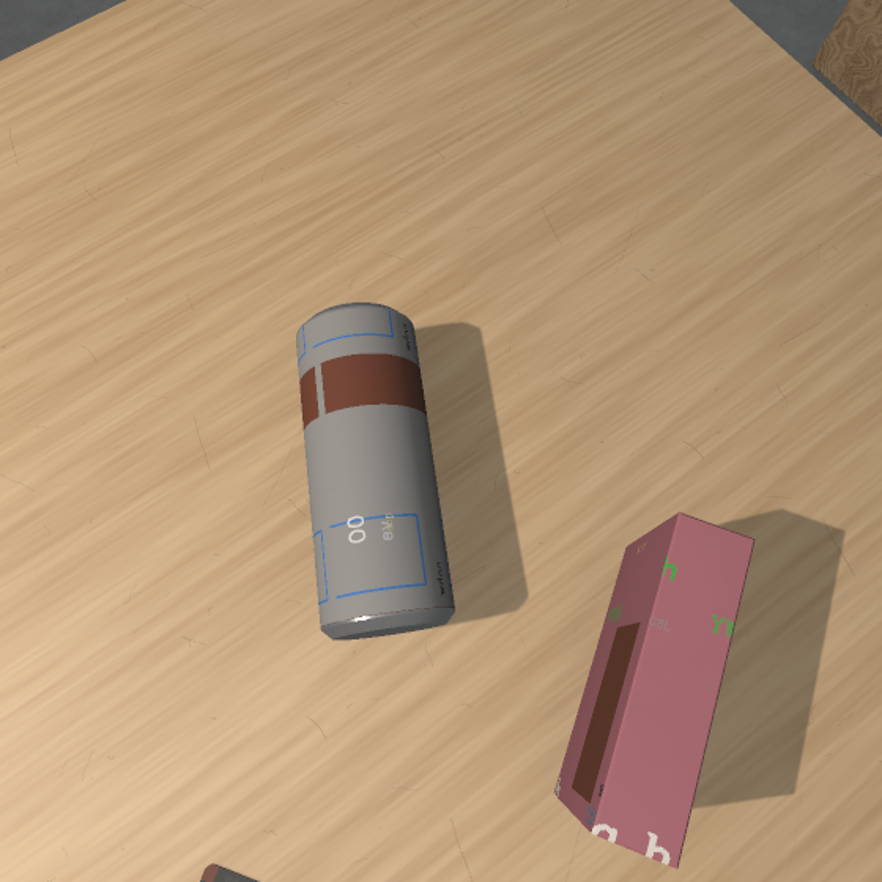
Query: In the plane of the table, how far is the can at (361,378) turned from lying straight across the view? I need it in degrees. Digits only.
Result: 82
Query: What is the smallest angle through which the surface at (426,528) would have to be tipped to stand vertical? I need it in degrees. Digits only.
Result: 42
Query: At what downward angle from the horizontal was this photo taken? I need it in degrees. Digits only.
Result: 72
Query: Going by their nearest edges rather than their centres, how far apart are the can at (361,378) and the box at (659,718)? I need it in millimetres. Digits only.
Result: 61
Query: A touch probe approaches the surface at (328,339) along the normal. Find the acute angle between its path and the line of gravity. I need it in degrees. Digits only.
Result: 22
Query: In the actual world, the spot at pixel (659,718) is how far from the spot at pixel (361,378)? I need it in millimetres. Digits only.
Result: 162
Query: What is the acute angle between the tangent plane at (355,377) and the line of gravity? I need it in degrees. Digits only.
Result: 89
